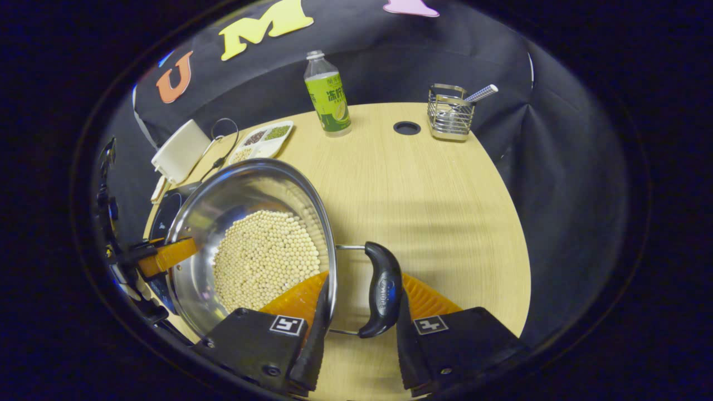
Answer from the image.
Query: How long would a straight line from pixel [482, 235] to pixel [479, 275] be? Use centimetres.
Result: 5.8cm.
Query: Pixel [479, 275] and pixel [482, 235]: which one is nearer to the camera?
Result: Pixel [479, 275].
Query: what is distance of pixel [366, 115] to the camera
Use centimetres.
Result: 38.2cm.
